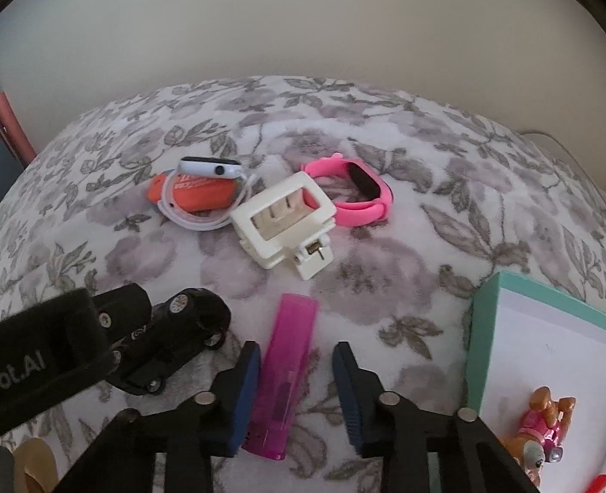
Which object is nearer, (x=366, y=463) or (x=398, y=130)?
(x=366, y=463)

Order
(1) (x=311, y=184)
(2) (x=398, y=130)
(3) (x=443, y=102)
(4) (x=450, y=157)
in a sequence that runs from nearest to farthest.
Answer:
(1) (x=311, y=184)
(4) (x=450, y=157)
(2) (x=398, y=130)
(3) (x=443, y=102)

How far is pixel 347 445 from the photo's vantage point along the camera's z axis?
0.095m

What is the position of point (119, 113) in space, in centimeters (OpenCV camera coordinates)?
(-33.1, -26.1, 35.9)

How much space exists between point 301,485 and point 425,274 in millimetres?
131

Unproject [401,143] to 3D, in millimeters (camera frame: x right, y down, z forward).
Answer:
(88, -95, 216)

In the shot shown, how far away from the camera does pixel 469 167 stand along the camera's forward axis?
0.199 m

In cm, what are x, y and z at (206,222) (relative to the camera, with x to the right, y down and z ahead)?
(-6.2, -1.7, 16.4)

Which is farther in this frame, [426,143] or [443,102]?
[443,102]

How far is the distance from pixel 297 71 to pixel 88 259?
0.365 meters

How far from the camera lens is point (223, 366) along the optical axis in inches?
4.69

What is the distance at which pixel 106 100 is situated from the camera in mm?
443

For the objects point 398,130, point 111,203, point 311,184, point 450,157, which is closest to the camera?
point 311,184

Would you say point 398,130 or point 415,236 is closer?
point 415,236

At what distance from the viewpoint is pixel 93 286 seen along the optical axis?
0.150 meters

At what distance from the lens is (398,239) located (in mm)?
158

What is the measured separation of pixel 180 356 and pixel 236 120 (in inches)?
9.45

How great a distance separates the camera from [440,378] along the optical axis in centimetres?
10.9

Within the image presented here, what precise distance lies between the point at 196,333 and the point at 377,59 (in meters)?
0.386

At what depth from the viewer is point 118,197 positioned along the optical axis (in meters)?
0.182

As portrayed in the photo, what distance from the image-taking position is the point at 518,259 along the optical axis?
5.72 inches

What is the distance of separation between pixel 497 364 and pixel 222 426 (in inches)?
5.52

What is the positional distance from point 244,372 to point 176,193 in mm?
133
